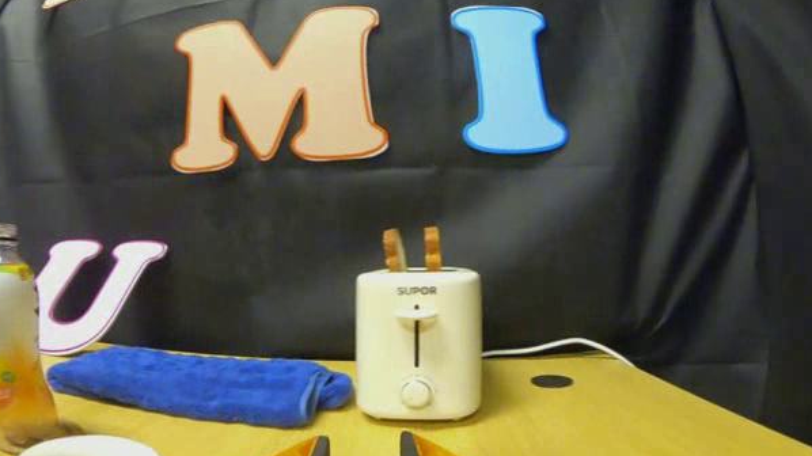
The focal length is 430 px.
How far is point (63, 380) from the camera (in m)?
0.45
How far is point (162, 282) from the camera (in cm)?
80.6
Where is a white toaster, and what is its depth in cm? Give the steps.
Location: (420, 307)
Edge pixels: (356, 344), (481, 344)
Apparent size = 481 − 356 = 125 px
Physical size ≈ 13.1 cm
Depth = focal length × physical size ÷ apparent size = 430 × 13.1 ÷ 125 = 45.1 cm
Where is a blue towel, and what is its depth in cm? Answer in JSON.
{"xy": [215, 388], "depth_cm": 46.8}
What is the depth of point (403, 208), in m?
0.72
